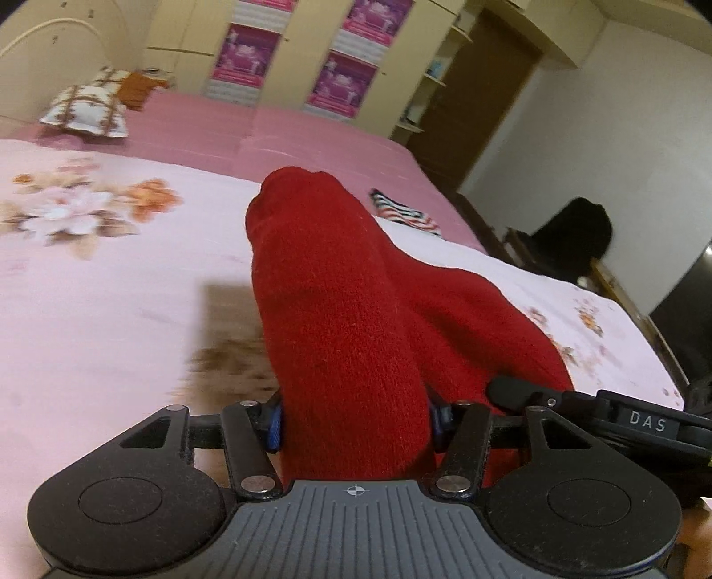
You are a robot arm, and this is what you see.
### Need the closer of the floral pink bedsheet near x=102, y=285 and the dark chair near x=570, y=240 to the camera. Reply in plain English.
Of the floral pink bedsheet near x=102, y=285 and the dark chair near x=570, y=240, nearest the camera position is the floral pink bedsheet.

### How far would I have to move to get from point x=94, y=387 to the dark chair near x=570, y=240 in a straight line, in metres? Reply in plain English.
Measured point to point, point x=94, y=387 and the dark chair near x=570, y=240 are 2.66 metres apart.

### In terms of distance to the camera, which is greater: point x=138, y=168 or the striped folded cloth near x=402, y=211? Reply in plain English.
Of the two, point x=138, y=168 and the striped folded cloth near x=402, y=211, the farther is the striped folded cloth near x=402, y=211.

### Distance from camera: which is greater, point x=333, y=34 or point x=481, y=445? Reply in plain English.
For point x=333, y=34 versus point x=481, y=445, the deeper object is point x=333, y=34.

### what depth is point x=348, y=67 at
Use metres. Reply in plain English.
The estimated depth of point x=348, y=67 from the camera is 1.96 metres.

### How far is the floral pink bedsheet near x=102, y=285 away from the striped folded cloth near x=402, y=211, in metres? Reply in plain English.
The vector from the floral pink bedsheet near x=102, y=285 to the striped folded cloth near x=402, y=211 has a length of 1.04 metres.

